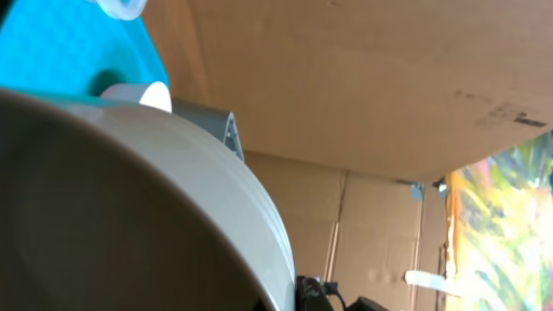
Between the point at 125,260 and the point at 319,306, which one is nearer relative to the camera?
the point at 319,306

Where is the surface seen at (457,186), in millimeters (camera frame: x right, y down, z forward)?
(695, 118, 1307)

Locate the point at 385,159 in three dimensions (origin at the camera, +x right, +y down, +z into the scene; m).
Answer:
(0.341, 0.012, 1.087)

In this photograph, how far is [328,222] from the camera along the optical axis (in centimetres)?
121.5

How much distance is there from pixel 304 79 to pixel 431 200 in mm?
812

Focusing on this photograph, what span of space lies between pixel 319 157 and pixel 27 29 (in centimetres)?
98.8

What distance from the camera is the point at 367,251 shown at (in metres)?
1.208

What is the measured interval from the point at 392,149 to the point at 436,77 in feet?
1.237

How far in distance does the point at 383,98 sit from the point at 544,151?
3.576ft

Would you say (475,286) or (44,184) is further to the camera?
(475,286)

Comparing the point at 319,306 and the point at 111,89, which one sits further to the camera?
the point at 111,89

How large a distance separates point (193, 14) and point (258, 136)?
54.8 cm

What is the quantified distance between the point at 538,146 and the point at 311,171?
0.976m

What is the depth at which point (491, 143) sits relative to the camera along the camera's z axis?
33.29 inches

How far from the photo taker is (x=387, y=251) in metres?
1.213

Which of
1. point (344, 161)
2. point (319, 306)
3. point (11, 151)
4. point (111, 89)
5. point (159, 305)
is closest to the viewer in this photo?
point (319, 306)

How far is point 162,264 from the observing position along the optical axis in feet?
0.402

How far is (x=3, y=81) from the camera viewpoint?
0.760 ft

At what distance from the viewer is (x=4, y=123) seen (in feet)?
0.327

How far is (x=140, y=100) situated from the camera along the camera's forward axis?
0.341m

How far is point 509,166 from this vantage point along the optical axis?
1.356m

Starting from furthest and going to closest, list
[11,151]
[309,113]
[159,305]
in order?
[309,113] > [159,305] > [11,151]

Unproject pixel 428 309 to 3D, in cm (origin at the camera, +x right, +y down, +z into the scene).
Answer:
(52.9, 53.7, 117.3)
